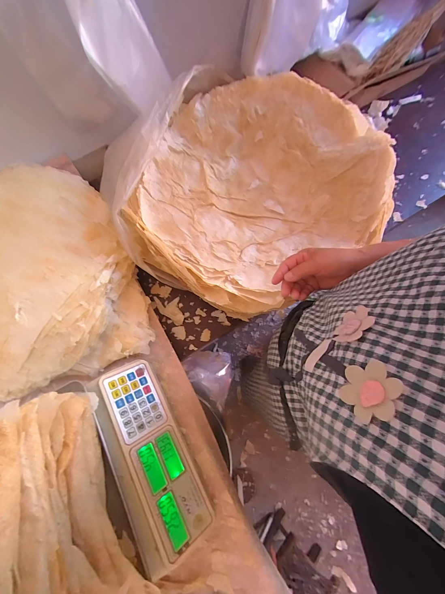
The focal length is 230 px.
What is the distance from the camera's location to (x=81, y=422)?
35.1cm

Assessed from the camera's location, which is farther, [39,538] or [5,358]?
[5,358]

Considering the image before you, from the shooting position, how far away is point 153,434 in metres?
0.42

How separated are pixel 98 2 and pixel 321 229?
23.37 inches

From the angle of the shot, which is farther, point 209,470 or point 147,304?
point 147,304

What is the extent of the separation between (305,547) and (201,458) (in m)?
1.01

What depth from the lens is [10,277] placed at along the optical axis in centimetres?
49.2

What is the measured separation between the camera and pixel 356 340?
0.650 feet

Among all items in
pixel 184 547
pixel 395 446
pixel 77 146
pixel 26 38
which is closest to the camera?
pixel 395 446

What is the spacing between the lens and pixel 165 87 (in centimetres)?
57.1

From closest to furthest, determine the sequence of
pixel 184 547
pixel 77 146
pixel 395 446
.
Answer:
1. pixel 395 446
2. pixel 184 547
3. pixel 77 146

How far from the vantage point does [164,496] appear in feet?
1.27

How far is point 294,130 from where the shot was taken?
56.4cm

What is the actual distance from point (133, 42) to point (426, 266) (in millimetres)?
703

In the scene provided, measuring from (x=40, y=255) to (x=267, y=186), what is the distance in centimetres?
55.1

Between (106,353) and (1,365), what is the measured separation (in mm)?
209

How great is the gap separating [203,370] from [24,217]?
26.29 inches

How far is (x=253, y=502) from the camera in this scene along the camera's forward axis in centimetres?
106.6

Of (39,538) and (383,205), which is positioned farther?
(383,205)

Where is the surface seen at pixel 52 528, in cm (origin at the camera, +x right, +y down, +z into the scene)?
(-18.9, 25.7, 25.9)

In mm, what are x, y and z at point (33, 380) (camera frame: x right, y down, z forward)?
(-379, 167, 468)

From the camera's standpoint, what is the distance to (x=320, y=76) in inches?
26.11

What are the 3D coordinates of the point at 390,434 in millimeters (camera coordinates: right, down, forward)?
(107, 88, 149)
